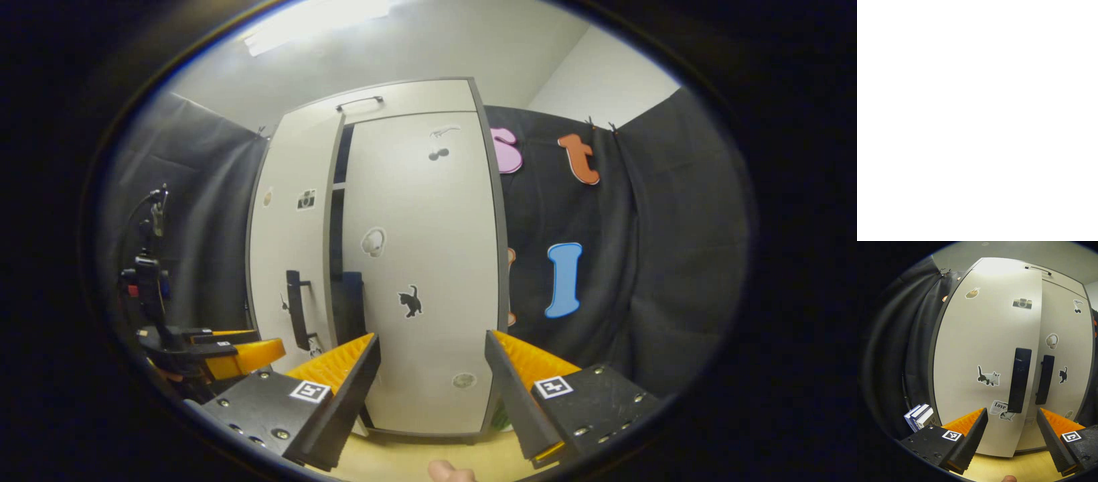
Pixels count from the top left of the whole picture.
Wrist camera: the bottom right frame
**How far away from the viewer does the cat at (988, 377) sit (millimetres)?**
194

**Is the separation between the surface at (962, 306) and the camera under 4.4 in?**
no

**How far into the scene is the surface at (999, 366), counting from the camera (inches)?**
7.4

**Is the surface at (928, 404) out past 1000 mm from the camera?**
no

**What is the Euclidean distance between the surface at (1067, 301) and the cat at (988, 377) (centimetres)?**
34.2

